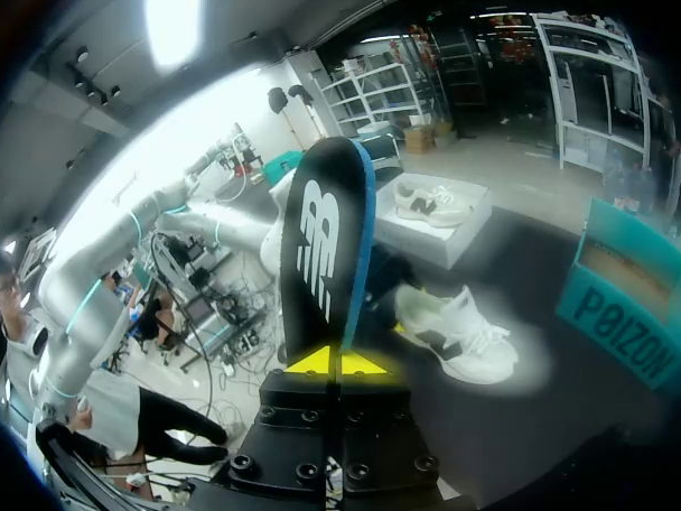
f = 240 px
(1) The surface at (367, 374) is how far from the camera? Roughly is fine. Use a full sentence.
Solution: Looking through the camera, the surface at (367, 374) is about 0.1 m away.
(2) depth of the surface at (250, 279)
Roughly is fine. Use a full sentence.
Solution: The camera is separated from the surface at (250, 279) by 2.5 m.
(3) So how far away from us is the surface at (325, 364) in this picture? Roughly is fine. Use a full sentence.
Solution: The estimated depth of the surface at (325, 364) from the camera is 0.1 m.
(4) How far back from the lens is the surface at (234, 143)? Roughly is fine. Use a full sentence.
Solution: From the viewpoint of this photo, the surface at (234, 143) is 1.4 m away.
(5) is the camera less than 2 m away from the surface at (177, 258)
Solution: no
(6) closer one? the surface at (258, 386) / the surface at (454, 114)
Use a full sentence.
Solution: When the surface at (258, 386) and the surface at (454, 114) are compared by distance to the camera, the closer is the surface at (258, 386).
(7) Distance of the surface at (258, 386) relative to the surface at (250, 279)? Roughly is fine. Use a full sentence.
Solution: The distance separating the surface at (250, 279) and the surface at (258, 386) is roughly 1.3 m.
